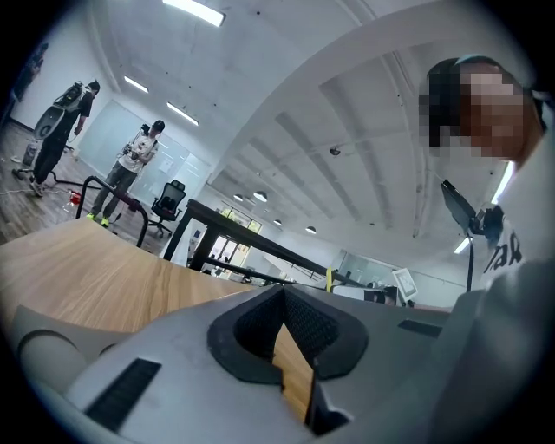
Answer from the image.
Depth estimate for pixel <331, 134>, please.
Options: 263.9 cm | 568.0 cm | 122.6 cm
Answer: 263.9 cm
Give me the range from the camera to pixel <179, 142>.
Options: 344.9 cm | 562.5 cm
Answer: 344.9 cm
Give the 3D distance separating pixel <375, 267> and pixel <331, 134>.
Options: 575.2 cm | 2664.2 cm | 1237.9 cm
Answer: 575.2 cm
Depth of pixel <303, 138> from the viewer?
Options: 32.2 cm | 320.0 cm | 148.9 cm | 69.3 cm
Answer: 320.0 cm
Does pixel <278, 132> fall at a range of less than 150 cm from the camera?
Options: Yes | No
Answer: No
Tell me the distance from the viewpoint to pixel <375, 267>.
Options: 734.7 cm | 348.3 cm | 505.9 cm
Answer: 505.9 cm
